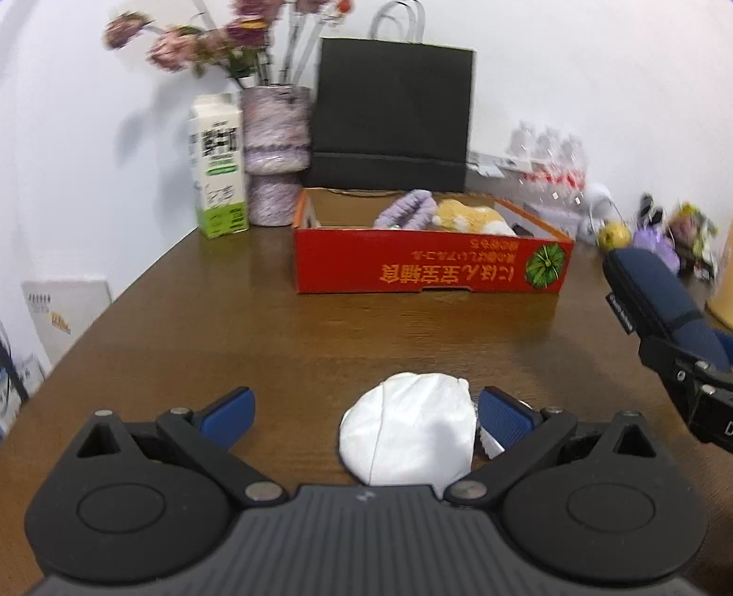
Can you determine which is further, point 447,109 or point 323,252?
point 447,109

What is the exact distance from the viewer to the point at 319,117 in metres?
0.498

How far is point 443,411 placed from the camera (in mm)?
189

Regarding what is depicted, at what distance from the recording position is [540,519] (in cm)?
4.6

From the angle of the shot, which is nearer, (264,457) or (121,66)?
(264,457)

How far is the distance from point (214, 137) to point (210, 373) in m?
0.385

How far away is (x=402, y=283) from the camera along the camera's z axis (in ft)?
1.207

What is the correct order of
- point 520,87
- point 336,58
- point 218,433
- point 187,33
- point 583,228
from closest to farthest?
point 218,433 → point 187,33 → point 336,58 → point 520,87 → point 583,228

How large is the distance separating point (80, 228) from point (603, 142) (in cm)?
128.2

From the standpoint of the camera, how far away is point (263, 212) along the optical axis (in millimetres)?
564

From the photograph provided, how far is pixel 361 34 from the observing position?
20.46 inches

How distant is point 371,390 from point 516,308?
216 mm

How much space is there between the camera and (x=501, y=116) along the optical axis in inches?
23.58

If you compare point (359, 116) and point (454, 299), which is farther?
point (359, 116)

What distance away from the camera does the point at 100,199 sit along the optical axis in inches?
24.60

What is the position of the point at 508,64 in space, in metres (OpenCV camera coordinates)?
(0.284, -0.470, 0.546)

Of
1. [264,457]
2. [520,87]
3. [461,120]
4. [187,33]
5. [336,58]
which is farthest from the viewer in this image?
[520,87]

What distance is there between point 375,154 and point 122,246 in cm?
62.9

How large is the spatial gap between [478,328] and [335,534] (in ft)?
0.972

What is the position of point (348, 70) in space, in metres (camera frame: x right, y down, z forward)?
(-0.029, -0.358, 0.467)

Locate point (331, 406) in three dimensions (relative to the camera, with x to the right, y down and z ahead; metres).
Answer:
(-0.023, 0.072, 0.225)

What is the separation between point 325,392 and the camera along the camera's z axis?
9.36 inches

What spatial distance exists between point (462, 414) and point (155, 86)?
30.89 inches
